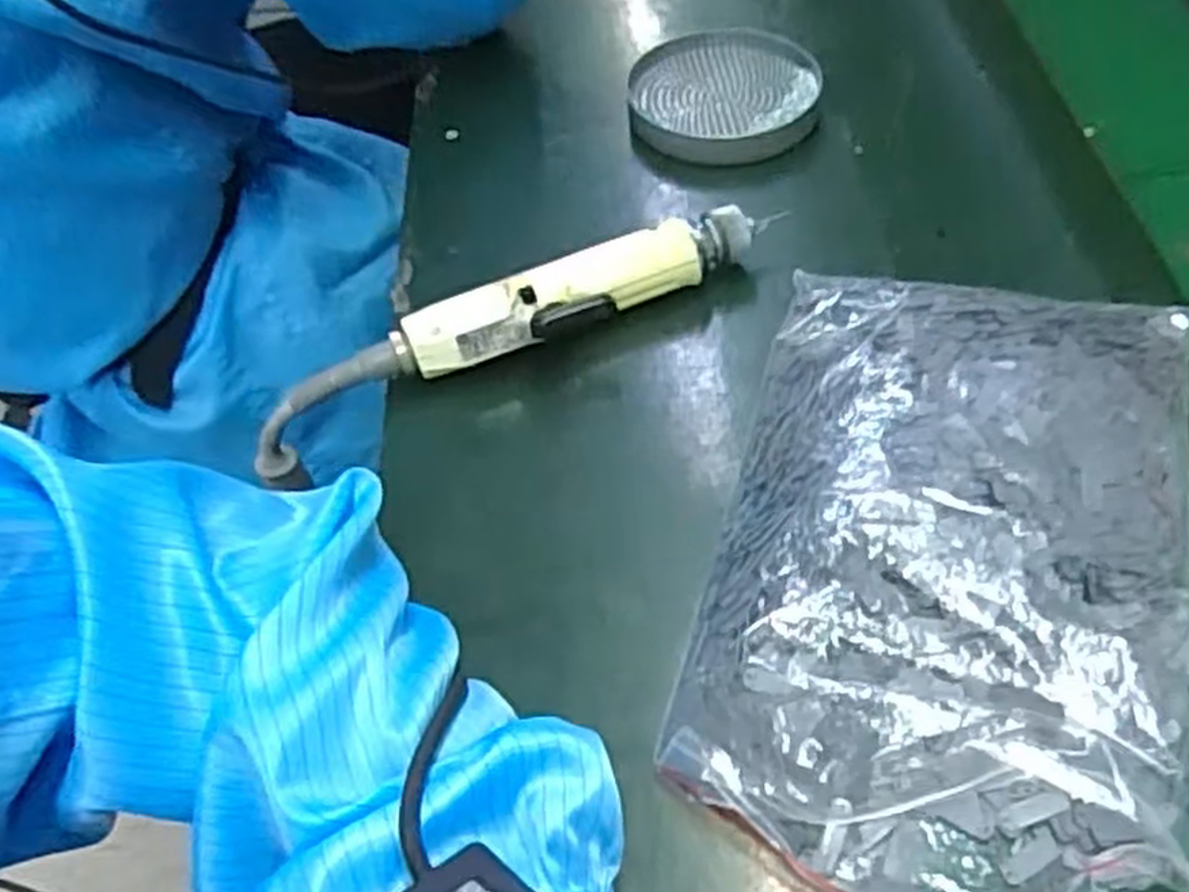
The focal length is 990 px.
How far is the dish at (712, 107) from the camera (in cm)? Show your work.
Endpoints: (625, 99), (822, 99)
True span ≈ 11.8 cm
Span in pixels = 822 - 625 = 197 px
Depth = focal length * true span / span in pixels = 990 * 11.8 / 197 = 59.3 cm
